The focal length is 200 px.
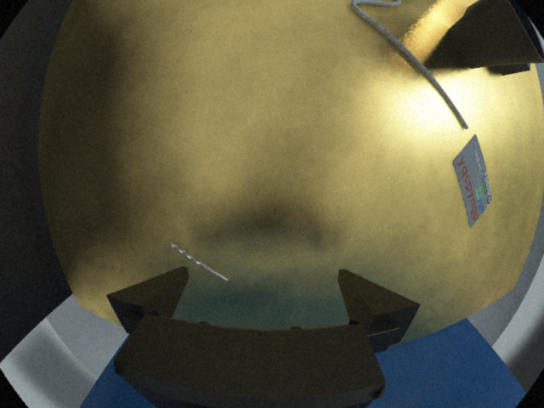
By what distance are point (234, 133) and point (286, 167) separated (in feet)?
0.140

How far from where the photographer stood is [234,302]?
0.527ft

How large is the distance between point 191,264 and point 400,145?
0.193 metres

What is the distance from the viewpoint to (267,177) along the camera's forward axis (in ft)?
0.435

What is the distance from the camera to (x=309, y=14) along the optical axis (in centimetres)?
9.9

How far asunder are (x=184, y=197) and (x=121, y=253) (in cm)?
10.4

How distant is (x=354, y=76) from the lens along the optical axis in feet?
0.367

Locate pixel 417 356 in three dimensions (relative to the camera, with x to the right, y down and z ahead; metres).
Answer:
(0.327, 0.343, 0.261)

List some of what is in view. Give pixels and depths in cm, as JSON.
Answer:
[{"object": "card", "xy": [473, 179], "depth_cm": 12.3}]

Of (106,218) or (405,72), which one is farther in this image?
(106,218)

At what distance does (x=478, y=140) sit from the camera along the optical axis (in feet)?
0.372

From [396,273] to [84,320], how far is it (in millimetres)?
2604

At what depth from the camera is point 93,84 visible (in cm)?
11.3

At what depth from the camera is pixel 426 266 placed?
0.147 m

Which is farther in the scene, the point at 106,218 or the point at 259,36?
the point at 106,218

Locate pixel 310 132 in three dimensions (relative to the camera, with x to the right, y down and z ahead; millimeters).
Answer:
(26, -48, 124)

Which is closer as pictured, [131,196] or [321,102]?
[321,102]

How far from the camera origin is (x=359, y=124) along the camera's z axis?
0.121 m
